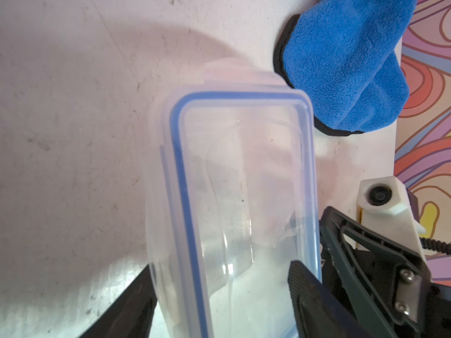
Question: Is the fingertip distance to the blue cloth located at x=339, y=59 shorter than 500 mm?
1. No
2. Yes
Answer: 2

